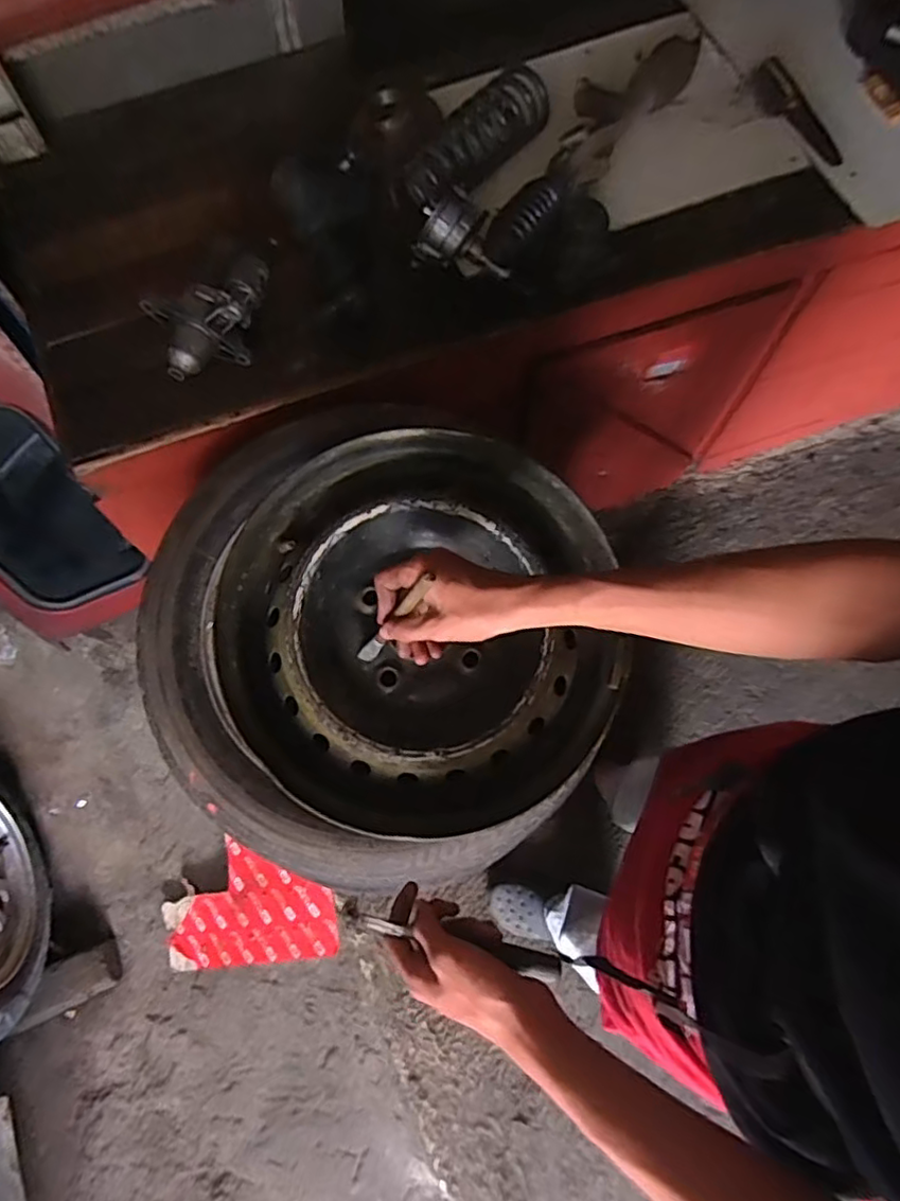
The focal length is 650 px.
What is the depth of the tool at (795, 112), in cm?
95.2
